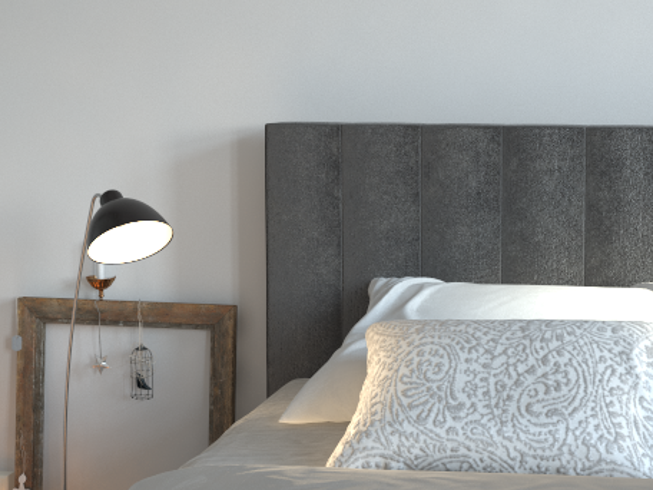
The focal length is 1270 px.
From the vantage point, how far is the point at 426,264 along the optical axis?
8.61 ft

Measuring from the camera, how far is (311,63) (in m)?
2.80

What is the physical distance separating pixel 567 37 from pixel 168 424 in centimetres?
127

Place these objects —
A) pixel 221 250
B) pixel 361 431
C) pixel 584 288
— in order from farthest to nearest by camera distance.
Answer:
pixel 221 250
pixel 584 288
pixel 361 431

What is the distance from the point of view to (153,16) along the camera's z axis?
2877mm

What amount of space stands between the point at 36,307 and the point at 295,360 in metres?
0.68

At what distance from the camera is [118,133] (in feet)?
9.63

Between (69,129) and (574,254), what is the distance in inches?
47.5

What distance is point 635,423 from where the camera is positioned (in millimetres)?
1883

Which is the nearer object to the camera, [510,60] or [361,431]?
[361,431]

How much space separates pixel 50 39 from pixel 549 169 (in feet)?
3.94

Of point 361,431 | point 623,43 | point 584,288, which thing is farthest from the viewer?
point 623,43

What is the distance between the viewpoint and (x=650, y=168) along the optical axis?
2.48m

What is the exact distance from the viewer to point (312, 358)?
271cm

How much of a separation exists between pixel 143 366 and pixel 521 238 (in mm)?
970

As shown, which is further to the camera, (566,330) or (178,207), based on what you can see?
(178,207)

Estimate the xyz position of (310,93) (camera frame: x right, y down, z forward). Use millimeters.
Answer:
(-36, -335, 2808)

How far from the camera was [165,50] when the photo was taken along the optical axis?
288 centimetres

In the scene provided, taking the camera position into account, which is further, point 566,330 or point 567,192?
point 567,192

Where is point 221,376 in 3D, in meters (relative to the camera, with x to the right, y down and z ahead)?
(-0.24, 0.29, 2.90)

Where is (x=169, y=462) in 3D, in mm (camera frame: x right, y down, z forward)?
(-363, 504, 3006)

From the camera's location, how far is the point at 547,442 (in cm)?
187

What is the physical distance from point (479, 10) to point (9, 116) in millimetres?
1125
